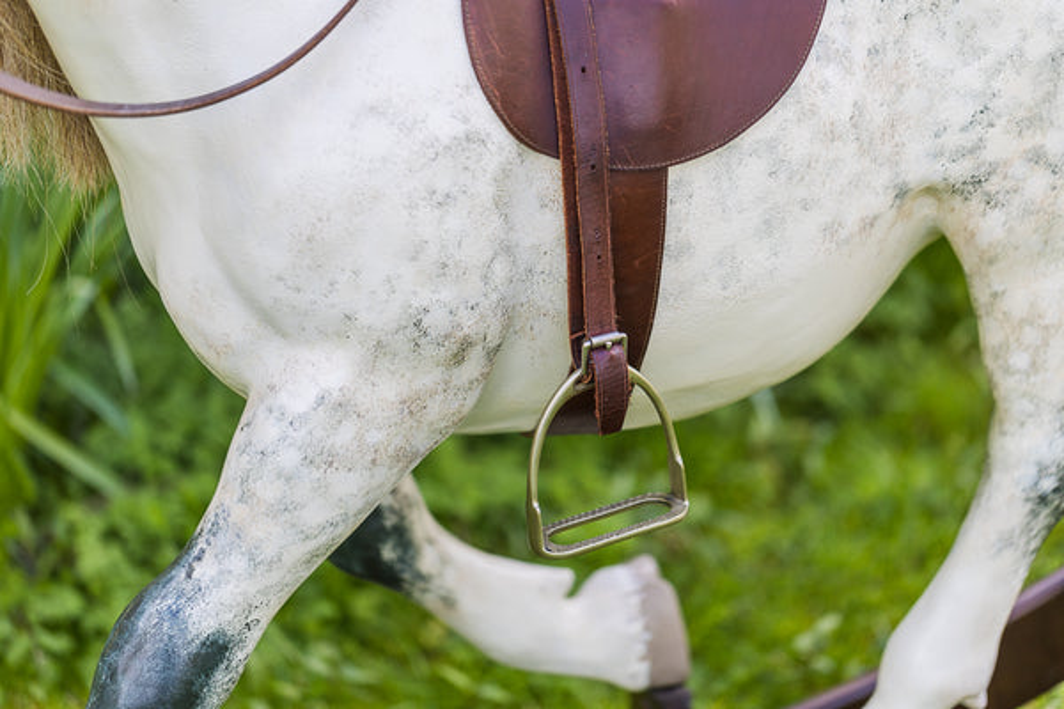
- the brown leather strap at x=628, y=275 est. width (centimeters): 5
